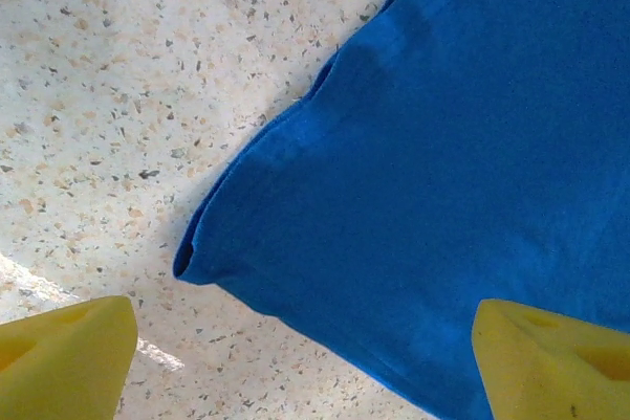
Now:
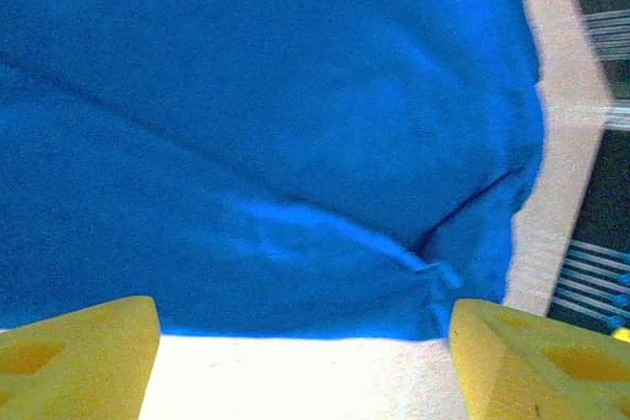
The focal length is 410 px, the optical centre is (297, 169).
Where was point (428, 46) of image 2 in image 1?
out of view
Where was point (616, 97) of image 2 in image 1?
out of view
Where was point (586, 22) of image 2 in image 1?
out of view
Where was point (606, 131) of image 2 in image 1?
out of view
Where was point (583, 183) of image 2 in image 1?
out of view
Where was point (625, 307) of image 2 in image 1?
out of view
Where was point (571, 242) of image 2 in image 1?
out of view
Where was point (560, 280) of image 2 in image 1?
out of view
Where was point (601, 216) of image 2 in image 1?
out of view
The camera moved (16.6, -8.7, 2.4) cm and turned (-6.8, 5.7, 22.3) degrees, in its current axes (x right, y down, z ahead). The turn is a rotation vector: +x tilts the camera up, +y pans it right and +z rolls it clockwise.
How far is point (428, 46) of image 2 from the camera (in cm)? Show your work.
Same point in image 1: out of view, so can't triangulate
Depth by eye ≈ 34.7 cm
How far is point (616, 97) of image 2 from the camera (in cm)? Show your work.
Same point in image 1: out of view, so can't triangulate
Depth by eye ≈ 72.9 cm
